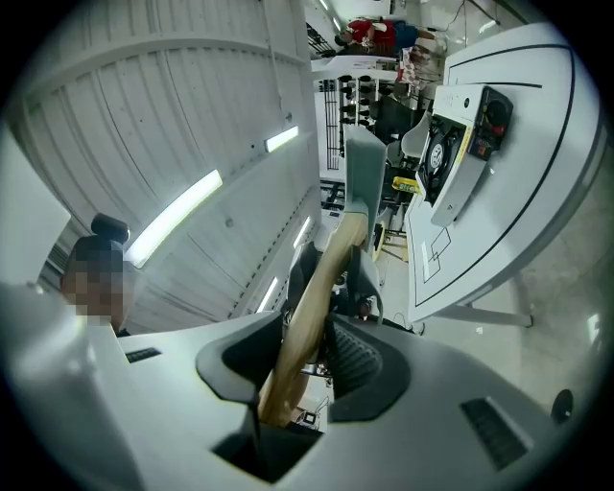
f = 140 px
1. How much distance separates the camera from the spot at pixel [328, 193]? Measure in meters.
I'd estimate 5.32 meters.
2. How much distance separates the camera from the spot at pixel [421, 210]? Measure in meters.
I'd estimate 0.54 meters.
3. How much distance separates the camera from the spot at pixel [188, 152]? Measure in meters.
I'd estimate 1.25 meters.
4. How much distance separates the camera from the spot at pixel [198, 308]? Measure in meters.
I'd estimate 1.85 meters.
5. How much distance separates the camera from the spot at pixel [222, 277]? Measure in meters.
I'd estimate 2.27 meters.
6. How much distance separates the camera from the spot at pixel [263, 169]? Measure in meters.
I'd estimate 2.59 meters.
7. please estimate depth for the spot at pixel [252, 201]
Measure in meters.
The camera is 2.58 meters from the spot at pixel [252, 201].
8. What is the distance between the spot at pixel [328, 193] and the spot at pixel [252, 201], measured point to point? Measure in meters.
Straight line: 3.50 meters.
